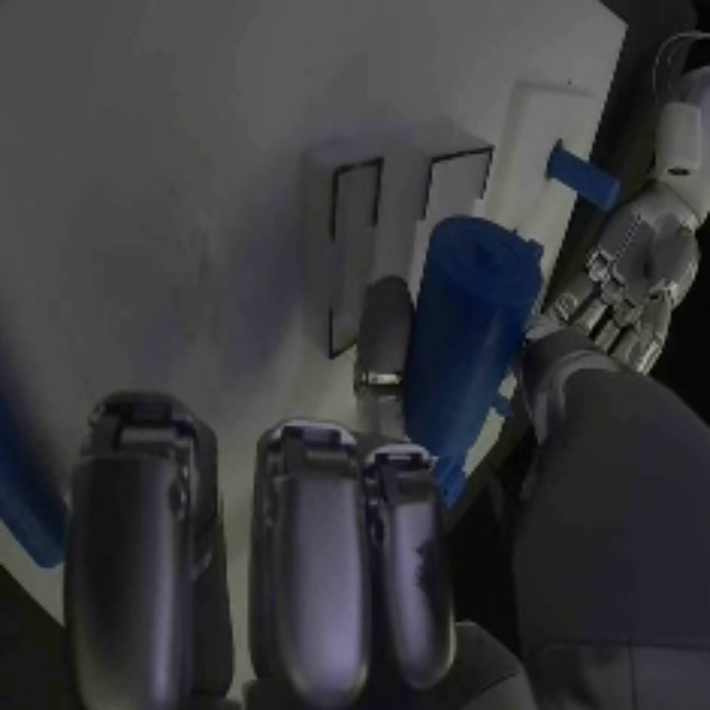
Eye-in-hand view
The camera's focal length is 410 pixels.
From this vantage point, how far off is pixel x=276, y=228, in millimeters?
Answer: 121 mm
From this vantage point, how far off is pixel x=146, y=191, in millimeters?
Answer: 90 mm
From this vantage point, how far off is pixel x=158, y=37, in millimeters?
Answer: 76 mm
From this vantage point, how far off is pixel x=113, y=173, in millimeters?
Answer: 82 mm
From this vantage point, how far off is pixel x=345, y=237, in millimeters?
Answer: 127 mm
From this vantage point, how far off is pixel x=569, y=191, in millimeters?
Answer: 281 mm
